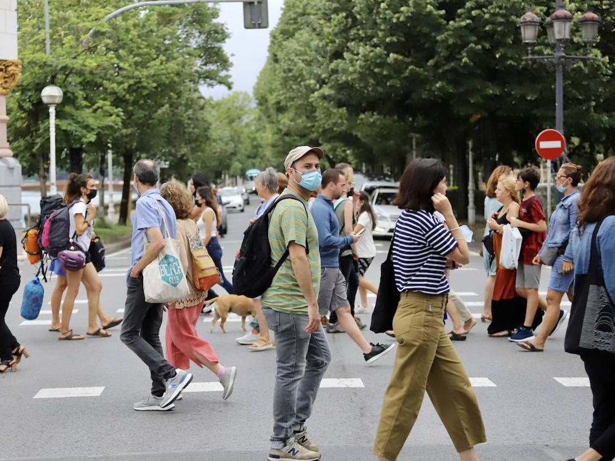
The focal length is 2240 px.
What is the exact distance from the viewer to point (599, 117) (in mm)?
62010

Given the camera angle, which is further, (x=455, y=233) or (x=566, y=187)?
(x=566, y=187)

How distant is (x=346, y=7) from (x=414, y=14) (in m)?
6.93

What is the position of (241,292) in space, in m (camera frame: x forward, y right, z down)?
(12.85, -0.38, 0.35)

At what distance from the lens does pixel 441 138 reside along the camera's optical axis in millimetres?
77882

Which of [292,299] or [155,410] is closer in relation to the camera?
[292,299]

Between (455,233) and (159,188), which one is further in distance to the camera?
(159,188)

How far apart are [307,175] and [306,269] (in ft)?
1.82

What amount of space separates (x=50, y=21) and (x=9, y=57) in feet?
74.0

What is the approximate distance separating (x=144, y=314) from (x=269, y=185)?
9.62 ft

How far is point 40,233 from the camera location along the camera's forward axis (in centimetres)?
2308

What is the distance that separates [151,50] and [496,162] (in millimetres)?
11949

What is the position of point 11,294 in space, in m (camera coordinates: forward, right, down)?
(19.17, -2.53, 0.55)

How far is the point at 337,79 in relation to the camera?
6644 cm

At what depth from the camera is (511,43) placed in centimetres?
6023

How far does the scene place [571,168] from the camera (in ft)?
63.1

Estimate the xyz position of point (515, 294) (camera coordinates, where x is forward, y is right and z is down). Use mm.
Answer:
(22266, 2062, 633)

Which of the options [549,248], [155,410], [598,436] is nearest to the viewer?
[598,436]

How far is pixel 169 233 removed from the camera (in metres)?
16.0

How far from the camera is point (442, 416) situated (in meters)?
11.5

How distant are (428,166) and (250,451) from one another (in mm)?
2853

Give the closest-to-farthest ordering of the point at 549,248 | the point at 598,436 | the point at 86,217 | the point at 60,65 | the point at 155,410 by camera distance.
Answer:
the point at 598,436 → the point at 155,410 → the point at 549,248 → the point at 86,217 → the point at 60,65

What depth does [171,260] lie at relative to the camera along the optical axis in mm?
15765
